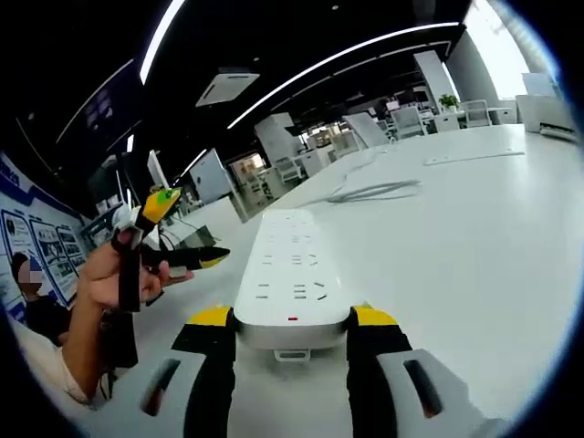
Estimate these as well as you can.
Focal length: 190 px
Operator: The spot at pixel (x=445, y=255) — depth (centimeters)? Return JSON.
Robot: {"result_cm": 12.6}
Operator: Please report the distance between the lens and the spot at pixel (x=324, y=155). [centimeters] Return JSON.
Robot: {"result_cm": 350.4}
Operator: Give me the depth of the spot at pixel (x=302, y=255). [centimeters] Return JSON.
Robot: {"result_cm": 16.0}
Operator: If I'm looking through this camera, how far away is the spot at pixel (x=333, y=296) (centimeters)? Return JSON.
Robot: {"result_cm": 11.0}
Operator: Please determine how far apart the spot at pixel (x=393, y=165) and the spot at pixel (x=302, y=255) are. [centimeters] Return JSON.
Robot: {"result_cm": 44.2}
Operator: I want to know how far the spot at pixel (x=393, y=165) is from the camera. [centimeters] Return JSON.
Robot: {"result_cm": 45.8}
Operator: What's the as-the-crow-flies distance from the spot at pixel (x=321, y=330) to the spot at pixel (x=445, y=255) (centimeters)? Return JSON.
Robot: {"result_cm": 12.8}
